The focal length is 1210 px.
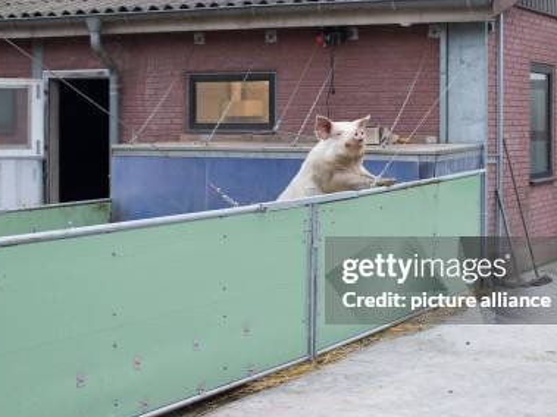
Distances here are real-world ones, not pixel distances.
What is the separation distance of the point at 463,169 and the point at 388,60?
5.20ft

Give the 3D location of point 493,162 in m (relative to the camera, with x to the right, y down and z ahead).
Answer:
(2.23, -0.48, 12.69)

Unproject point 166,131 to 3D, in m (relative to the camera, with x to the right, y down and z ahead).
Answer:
(-1.32, -0.91, 14.34)

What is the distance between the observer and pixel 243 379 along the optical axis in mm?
7931

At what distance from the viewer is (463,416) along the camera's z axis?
7.27 meters

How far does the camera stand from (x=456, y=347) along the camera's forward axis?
30.7 feet

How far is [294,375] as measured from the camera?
8.38m

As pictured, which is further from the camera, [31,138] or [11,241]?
[31,138]

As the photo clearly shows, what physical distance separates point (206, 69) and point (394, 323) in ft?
16.2

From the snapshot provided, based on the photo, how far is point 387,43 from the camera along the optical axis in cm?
1292

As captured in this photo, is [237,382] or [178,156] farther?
[178,156]

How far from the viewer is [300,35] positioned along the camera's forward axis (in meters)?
13.4

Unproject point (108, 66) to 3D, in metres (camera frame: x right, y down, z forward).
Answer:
(-2.05, -1.71, 14.54)

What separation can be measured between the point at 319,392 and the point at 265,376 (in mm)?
533

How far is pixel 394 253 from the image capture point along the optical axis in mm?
10050

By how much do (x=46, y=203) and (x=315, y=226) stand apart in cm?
729

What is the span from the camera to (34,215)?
1174 cm

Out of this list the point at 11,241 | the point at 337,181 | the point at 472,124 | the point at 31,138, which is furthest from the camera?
the point at 31,138

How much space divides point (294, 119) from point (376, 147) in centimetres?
183

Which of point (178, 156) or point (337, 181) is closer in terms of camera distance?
point (337, 181)

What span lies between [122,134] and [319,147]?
4.60 m

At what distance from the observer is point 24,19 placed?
573 inches

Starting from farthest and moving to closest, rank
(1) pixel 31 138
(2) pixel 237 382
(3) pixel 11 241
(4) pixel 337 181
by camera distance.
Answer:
(1) pixel 31 138 > (4) pixel 337 181 > (2) pixel 237 382 > (3) pixel 11 241
